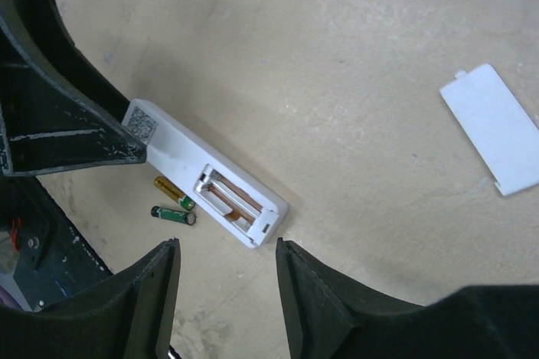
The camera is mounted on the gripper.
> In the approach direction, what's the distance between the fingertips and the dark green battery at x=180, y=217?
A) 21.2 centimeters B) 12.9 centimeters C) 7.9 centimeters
C
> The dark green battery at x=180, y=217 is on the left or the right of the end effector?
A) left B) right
A
